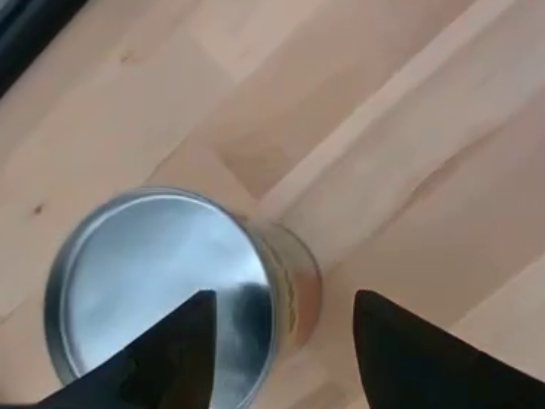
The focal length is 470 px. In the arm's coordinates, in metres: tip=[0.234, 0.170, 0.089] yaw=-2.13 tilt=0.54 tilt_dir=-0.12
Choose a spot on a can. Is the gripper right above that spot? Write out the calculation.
Can: pixel (151, 297)
Where the gripper would land: (290, 306)
Offset right in the image ≈ -0.039 m
Offset up in the image ≈ 0.002 m
Image right, in the arm's axes = (cos(yaw), sin(yaw)) = (cos(-2.13), sin(-2.13)) = (-0.531, -0.848)
Image up, in the arm's axes = (-sin(yaw), cos(yaw)) = (0.848, -0.531)
Move = offset right · image right + offset up · image up = -0.039 · (-0.531, -0.848) + 0.002 · (0.848, -0.531) = (0.022, 0.032) m
New position = tip + move = (0.234, 0.170) + (0.022, 0.032) = (0.256, 0.202) m
Distance to move = √(0.022² + 0.032²) = 0.039 m
Lined up (within 0.02 m)? 0.039 ≥ 0.02, so no
